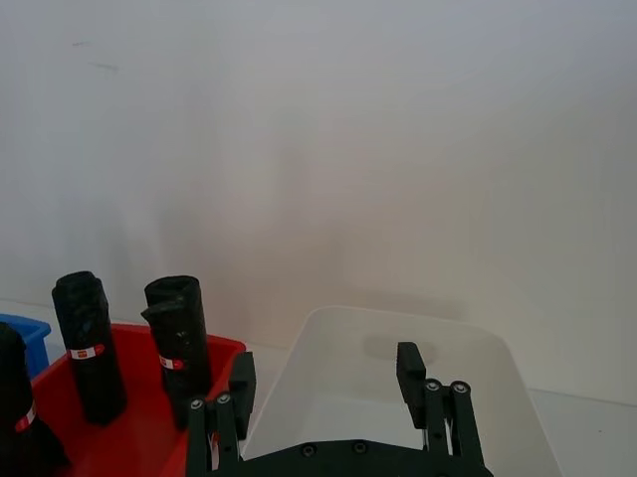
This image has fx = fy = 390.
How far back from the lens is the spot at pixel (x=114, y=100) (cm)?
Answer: 45.8 centimetres
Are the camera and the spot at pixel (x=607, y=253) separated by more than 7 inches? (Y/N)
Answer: Y
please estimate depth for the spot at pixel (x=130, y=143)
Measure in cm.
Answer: 47.3 centimetres
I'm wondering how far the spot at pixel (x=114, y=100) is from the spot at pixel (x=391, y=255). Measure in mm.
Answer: 372 millimetres
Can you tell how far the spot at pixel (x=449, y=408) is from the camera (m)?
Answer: 0.142 metres
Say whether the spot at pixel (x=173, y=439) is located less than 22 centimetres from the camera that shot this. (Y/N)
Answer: N
